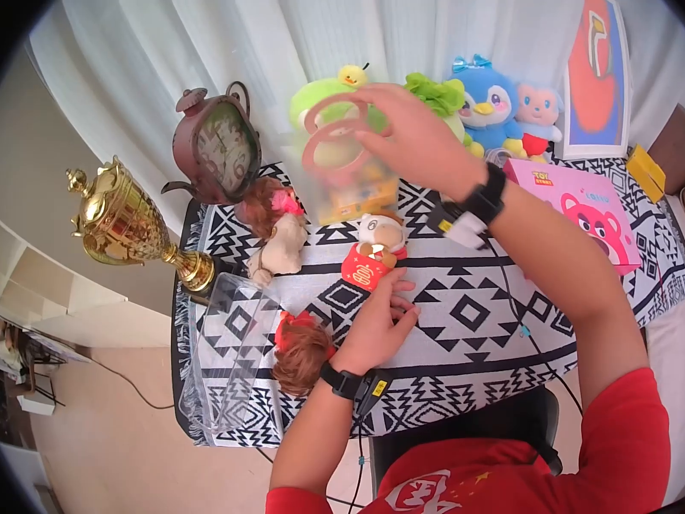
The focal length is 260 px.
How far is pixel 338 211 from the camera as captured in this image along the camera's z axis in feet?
1.542

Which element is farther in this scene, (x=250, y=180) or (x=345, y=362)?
(x=250, y=180)

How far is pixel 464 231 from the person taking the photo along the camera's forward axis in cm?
24.9

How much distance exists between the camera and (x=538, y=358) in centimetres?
33.0

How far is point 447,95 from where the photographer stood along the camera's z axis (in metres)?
0.341

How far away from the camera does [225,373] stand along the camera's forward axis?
0.409 metres

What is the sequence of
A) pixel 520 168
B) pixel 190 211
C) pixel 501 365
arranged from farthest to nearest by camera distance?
1. pixel 190 211
2. pixel 520 168
3. pixel 501 365

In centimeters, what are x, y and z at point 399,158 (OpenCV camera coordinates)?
(5.3, -9.6, 23.8)

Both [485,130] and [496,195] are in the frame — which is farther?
[485,130]

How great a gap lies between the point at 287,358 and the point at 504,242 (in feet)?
1.024

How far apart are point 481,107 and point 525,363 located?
469 millimetres

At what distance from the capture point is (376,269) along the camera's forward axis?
0.399 metres

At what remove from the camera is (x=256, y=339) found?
426 mm

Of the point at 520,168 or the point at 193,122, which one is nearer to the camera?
the point at 193,122

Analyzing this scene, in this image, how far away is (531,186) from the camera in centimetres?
39.0

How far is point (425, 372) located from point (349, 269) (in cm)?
20.2

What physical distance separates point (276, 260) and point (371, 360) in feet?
0.728

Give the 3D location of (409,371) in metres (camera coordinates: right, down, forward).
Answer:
(0.101, 0.175, 0.368)

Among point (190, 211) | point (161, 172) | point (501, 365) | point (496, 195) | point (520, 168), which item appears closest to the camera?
point (496, 195)

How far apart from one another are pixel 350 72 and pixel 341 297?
0.377m

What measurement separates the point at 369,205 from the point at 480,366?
33.0cm

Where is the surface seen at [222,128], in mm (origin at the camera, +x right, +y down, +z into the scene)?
(-210, -223, 385)

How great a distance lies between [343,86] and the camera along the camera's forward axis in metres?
0.367
